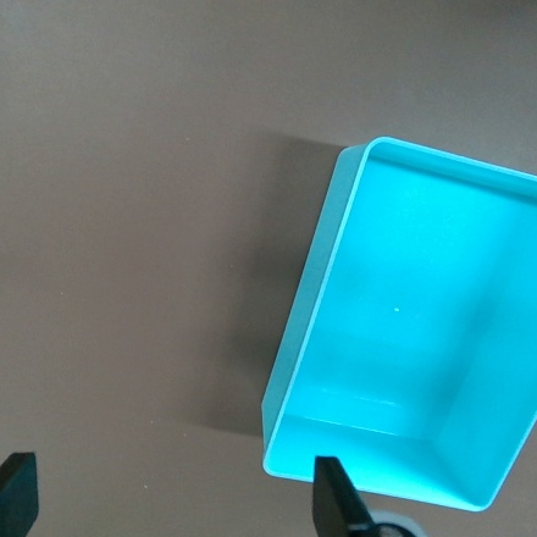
[INFO] hand move to the turquoise rectangular plastic bin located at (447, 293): 269mm to the right, 21mm up and 344mm forward.
